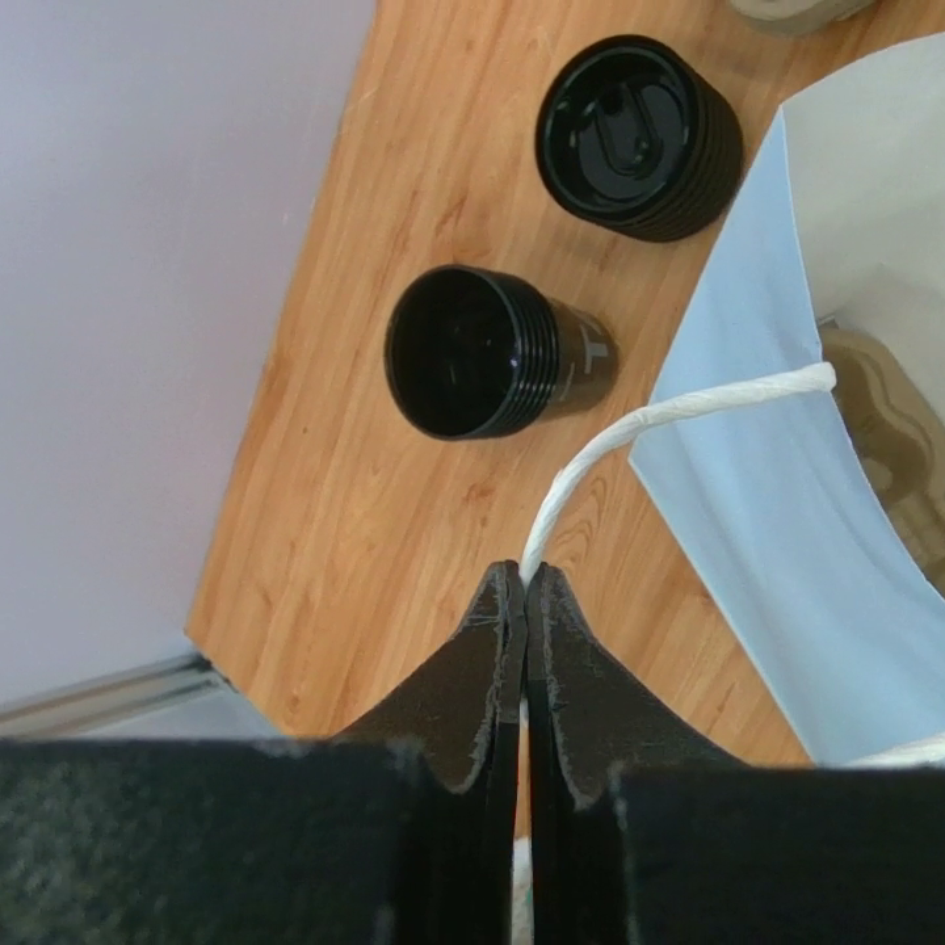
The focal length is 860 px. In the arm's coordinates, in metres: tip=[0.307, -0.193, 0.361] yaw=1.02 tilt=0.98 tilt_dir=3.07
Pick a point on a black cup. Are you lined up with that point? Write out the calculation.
Black cup: at (463, 376)
Going straight down, the gripper lands at: (922, 495)
Offset right in the image ~ -0.222 m
Offset up in the image ~ 0.062 m
Image right, in the arm's axes = (cos(yaw), sin(yaw)) = (cos(1.02), sin(1.02)) = (0.523, 0.852)
Image up, in the arm's axes = (-sin(yaw), cos(yaw)) = (-0.852, 0.523)
Move = offset right * image right + offset up * image up = -0.222 * (0.523, 0.852) + 0.062 * (-0.852, 0.523) = (-0.169, -0.157) m
Target = tip + move = (0.307, -0.193) + (-0.169, -0.157) = (0.138, -0.350) m
Distance to move = sqrt((-0.169)**2 + (-0.157)**2) = 0.231 m
Lined up (within 0.02 m)? 0.231 >= 0.02, so no
